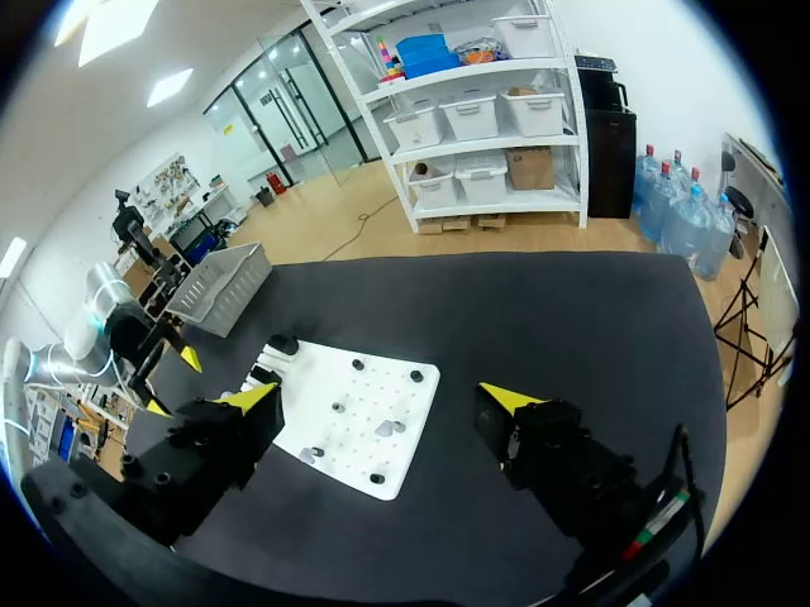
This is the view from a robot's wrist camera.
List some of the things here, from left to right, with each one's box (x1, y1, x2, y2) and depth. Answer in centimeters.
- gray plastic basket: [166, 243, 272, 338]; 68.3 cm
- white perforated board: [257, 341, 440, 501]; 27.9 cm
- white storage bin: [383, 100, 444, 149]; 123.8 cm
- white metal shelf: [391, 124, 580, 164]; 108.3 cm
- white storage bin: [408, 162, 458, 209]; 151.3 cm
- white metal shelf: [413, 178, 581, 219]; 127.6 cm
- white storage bin: [439, 90, 499, 140]; 107.6 cm
- cardboard box: [443, 216, 471, 231]; 167.5 cm
- white storage bin: [454, 150, 508, 205]; 133.0 cm
- cardboard box: [477, 214, 506, 229]; 153.8 cm
- white storage bin: [501, 87, 563, 137]; 88.8 cm
- cardboard box: [505, 147, 556, 190]; 129.8 cm

